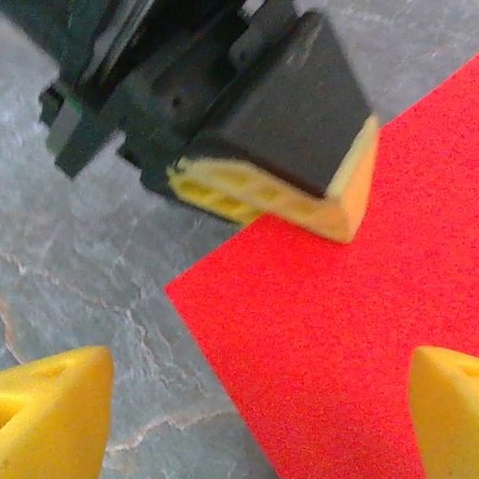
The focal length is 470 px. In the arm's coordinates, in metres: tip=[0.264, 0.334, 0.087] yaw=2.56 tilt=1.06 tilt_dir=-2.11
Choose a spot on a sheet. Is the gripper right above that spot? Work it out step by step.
Sheet: pixel (435, 269)
Going straight down, the gripper lands at: (273, 410)
Gap right in the picture ≈ 0.056 m
Gap up in the picture ≈ 0.044 m
Picture right, in the arm's axes = (cos(yaw), sin(yaw)) = (cos(2.56), sin(2.56)) = (-0.836, 0.549)
Picture up, in the arm's axes = (-sin(yaw), cos(yaw)) = (-0.549, -0.836)
Move = gap right · picture right + gap up · picture up = 0.056 · (-0.836, 0.549) + 0.044 · (-0.549, -0.836) = (-0.071, -0.006) m
New position = tip + move = (0.264, 0.334) + (-0.071, -0.006) = (0.193, 0.328) m
Distance to move = √((-0.071)² + (-0.006)²) = 0.071 m
Lined up (within 0.02 m)? 0.071 ≥ 0.02, so no
